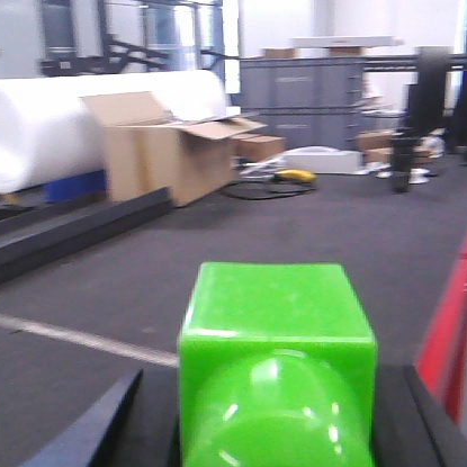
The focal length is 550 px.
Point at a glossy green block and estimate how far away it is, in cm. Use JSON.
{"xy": [278, 338], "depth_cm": 9.3}
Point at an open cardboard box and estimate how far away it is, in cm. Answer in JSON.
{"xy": [158, 146], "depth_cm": 121.3}
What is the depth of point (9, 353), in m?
0.809
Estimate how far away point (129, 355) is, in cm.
83.0
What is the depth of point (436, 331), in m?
0.923
